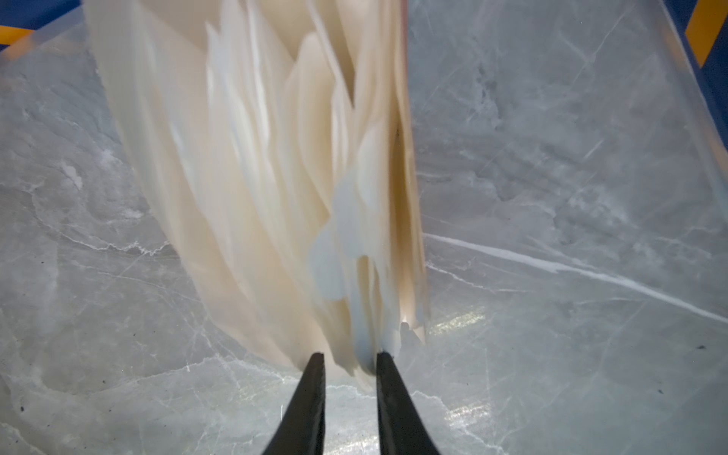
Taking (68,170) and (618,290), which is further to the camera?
(68,170)

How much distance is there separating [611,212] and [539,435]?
12.7 centimetres

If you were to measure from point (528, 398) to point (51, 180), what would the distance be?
35.4 cm

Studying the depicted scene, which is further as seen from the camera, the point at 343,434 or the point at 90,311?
the point at 90,311

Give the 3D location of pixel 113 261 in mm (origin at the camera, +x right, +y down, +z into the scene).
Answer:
(-174, 28, 183)

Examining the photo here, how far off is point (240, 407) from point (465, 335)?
15.2 centimetres

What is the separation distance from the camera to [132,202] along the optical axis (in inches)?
7.18

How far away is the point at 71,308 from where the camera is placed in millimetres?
187

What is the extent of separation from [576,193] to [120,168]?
30.0 cm

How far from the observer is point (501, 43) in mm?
154

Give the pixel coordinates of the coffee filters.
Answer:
(275, 177)

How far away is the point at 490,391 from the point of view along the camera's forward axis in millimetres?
152

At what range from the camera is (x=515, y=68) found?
0.153 metres

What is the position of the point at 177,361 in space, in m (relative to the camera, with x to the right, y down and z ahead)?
(-0.123, 0.091, 0.176)

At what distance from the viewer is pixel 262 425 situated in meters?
0.168

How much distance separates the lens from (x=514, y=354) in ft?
0.494

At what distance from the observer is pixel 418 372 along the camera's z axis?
0.514 ft

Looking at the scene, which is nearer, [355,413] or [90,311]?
[355,413]
